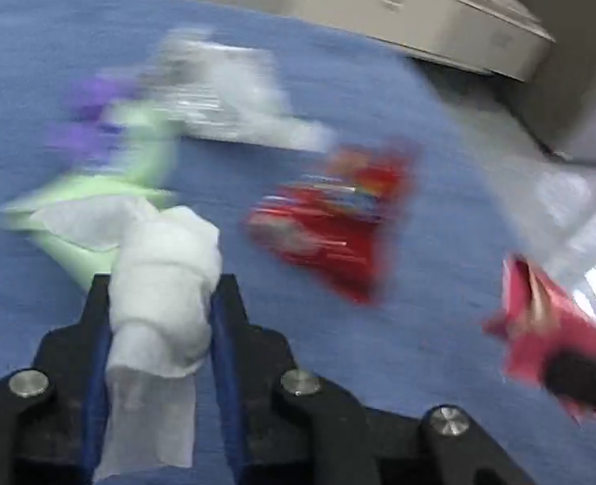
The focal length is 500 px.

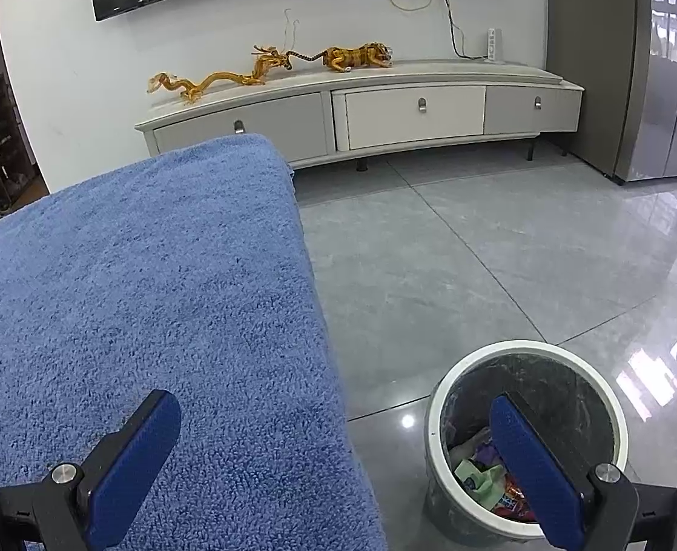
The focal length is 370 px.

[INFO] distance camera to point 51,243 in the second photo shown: 13.0 in
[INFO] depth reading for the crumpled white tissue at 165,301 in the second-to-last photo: 4.7 in
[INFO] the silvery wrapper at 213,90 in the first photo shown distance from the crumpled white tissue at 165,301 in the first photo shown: 8.4 in
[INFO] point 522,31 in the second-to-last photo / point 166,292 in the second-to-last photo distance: 76.2 in
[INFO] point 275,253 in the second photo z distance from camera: 10.5 in
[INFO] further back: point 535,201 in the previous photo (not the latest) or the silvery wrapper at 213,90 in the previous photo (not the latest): point 535,201 in the previous photo (not the latest)
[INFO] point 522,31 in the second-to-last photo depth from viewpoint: 64.5 in
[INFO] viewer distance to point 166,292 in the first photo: 4.8 in
